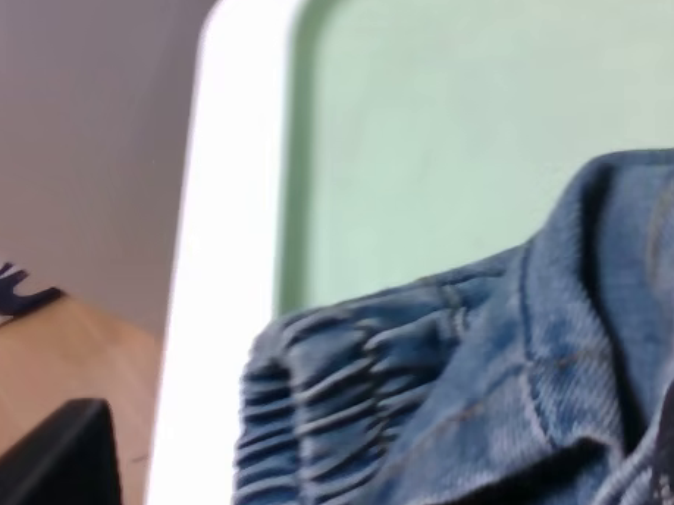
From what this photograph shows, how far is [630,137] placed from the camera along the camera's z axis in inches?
9.50

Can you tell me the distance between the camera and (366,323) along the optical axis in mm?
196

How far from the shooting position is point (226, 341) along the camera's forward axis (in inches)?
9.94

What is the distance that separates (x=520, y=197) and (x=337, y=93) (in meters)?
0.069

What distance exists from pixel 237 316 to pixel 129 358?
0.836 meters

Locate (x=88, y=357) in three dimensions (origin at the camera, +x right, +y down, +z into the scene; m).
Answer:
(-0.296, 0.125, 1.075)

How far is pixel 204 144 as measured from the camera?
282 millimetres

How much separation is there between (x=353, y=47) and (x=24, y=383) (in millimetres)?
920

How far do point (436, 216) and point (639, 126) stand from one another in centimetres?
5.9

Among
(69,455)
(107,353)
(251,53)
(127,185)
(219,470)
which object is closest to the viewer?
(69,455)

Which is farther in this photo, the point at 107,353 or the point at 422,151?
the point at 107,353

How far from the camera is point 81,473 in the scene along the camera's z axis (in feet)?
0.314

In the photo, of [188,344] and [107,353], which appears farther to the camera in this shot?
[107,353]

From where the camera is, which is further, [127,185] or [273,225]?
[127,185]

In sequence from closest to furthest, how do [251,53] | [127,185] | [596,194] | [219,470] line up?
[596,194], [219,470], [251,53], [127,185]

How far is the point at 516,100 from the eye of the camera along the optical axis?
0.256 metres

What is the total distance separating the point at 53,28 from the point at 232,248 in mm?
218

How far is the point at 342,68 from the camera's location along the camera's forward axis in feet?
0.917

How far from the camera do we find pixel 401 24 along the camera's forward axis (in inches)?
11.00

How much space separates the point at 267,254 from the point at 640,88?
4.50 inches

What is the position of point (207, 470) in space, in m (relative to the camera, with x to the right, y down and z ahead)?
(-0.034, 0.058, 0.239)

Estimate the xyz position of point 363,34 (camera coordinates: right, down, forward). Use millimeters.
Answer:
(8, -69, 282)

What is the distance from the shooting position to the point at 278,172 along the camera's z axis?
26.9cm
